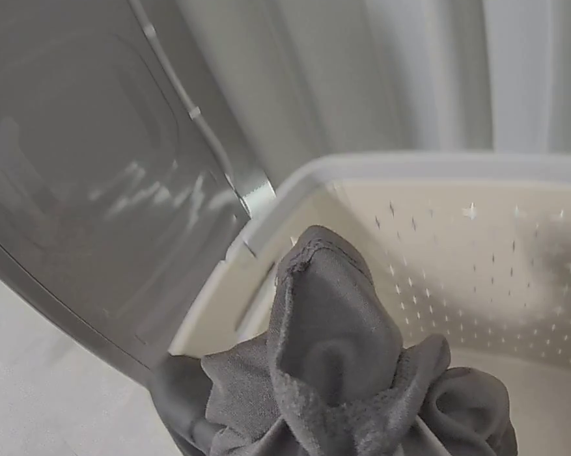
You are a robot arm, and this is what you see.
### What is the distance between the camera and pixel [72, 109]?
Pixel [72, 109] sits about 0.405 metres away.

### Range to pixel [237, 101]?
I'd estimate 0.719 metres.

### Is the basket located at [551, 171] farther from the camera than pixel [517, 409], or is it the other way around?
The more distant is pixel [517, 409].

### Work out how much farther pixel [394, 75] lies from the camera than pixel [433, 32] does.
0.157 metres, approximately.

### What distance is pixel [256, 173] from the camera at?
0.763 metres from the camera.

